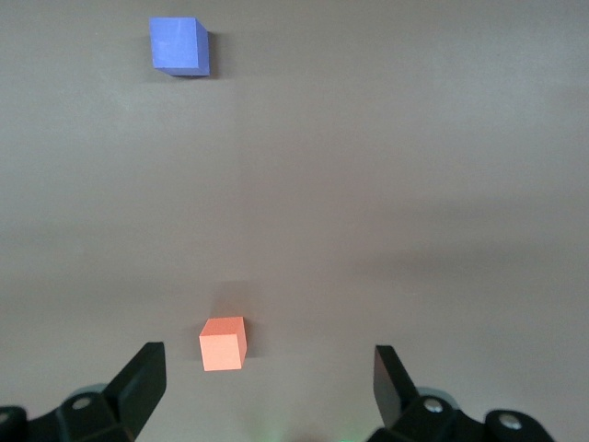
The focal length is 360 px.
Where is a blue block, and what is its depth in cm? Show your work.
Position in the image: (179, 37)
Endpoints: (152, 46), (208, 46)
Apparent size = 208 - 152 = 56 px
Real size ~ 7.5 cm
Depth = focal length * real size / apparent size = 360 * 7.5 / 56 = 48.2 cm
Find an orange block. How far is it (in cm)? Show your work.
Position in the image: (224, 344)
Endpoints: (221, 317), (224, 369)
Apparent size = sqrt((224 - 221)**2 + (369 - 317)**2) = 52 px
Real size ~ 8.3 cm
Depth = focal length * real size / apparent size = 360 * 8.3 / 52 = 57.5 cm
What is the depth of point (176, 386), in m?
0.649
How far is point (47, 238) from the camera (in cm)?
58.1
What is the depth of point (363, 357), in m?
0.633
